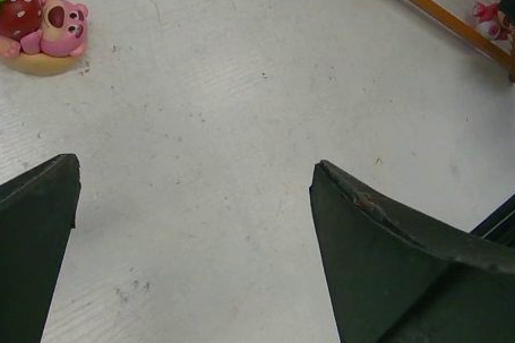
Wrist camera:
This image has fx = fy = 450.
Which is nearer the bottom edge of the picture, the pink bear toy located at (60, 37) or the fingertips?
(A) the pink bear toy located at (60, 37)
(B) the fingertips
(B) the fingertips
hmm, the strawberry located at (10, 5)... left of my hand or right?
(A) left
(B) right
(A) left
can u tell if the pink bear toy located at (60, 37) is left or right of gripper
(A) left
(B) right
(A) left
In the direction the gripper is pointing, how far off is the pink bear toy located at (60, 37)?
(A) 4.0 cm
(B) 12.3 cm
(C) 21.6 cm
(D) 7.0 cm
(B) 12.3 cm
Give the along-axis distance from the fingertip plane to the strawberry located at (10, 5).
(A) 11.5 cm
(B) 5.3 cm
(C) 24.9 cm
(A) 11.5 cm
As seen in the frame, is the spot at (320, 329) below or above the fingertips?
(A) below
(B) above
(A) below
